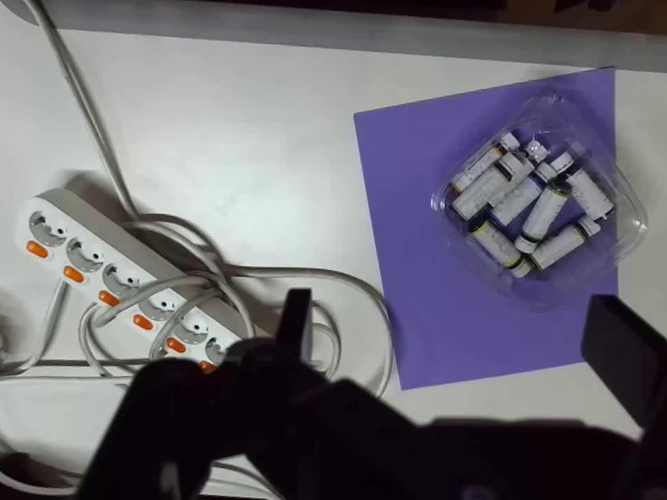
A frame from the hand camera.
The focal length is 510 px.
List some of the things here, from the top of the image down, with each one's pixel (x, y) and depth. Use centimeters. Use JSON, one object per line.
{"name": "white cable", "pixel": [63, 58], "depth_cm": 49.5}
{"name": "clear plastic container", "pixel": [552, 117], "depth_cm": 50.7}
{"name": "small white vial", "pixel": [508, 143], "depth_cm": 50.5}
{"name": "small white vial", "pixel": [535, 150], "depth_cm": 50.7}
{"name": "small white vial", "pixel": [504, 175], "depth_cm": 51.1}
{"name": "small white vial", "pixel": [555, 194], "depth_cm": 50.4}
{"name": "small white vial", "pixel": [587, 194], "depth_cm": 51.2}
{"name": "small white vial", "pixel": [517, 201], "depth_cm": 51.7}
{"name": "white power strip", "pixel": [58, 230], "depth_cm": 51.8}
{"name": "small white vial", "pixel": [574, 235], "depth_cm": 52.6}
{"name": "small white vial", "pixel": [492, 240], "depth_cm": 53.4}
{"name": "white cable", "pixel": [145, 292], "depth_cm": 49.5}
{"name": "white cable", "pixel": [375, 296], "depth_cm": 57.4}
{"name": "white cable", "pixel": [55, 308], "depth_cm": 58.2}
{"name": "purple paper sheet", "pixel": [451, 326], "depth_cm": 58.7}
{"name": "white cable", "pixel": [84, 328], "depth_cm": 58.5}
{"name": "white cable", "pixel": [163, 333], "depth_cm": 53.3}

